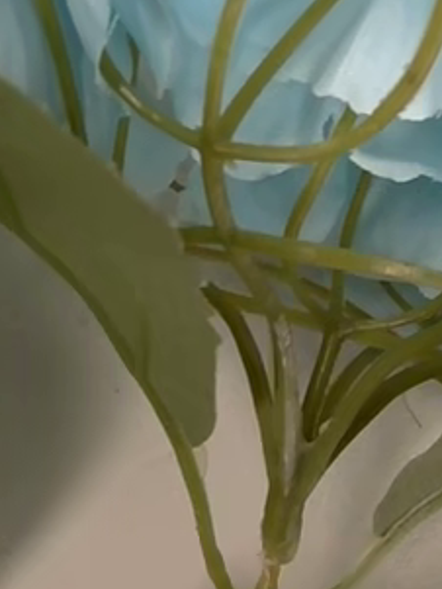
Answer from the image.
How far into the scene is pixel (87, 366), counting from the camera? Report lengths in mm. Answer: 130 mm from the camera.
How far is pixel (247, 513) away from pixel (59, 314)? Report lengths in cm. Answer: My estimate is 4.6 cm.
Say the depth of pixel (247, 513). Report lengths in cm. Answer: 13.0 cm from the camera.
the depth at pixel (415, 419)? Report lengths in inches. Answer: Maybe 5.2 in.
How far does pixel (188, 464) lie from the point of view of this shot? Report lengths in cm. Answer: I'd say 12.6 cm.
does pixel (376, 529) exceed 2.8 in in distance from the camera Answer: yes
